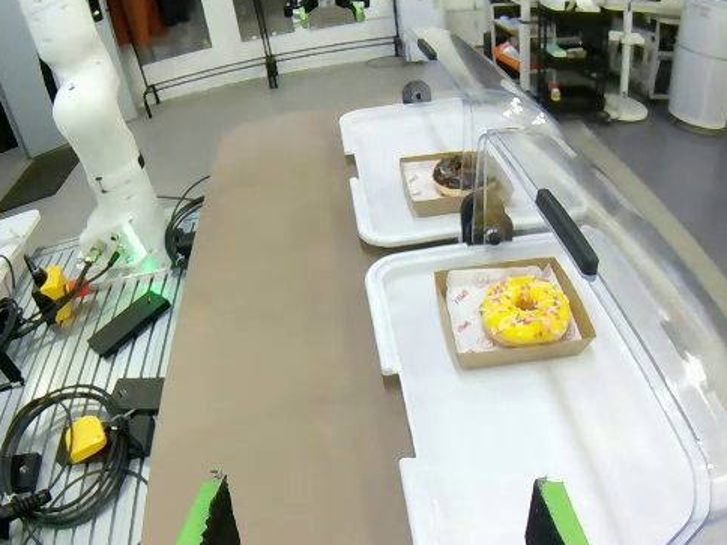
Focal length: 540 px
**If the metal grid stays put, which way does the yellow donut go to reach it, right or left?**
left

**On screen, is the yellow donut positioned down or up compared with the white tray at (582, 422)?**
up

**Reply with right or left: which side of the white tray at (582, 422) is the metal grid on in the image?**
left

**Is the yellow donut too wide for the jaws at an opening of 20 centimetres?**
Nope

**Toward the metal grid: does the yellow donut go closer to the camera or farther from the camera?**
farther

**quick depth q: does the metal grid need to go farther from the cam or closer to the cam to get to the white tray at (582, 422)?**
closer

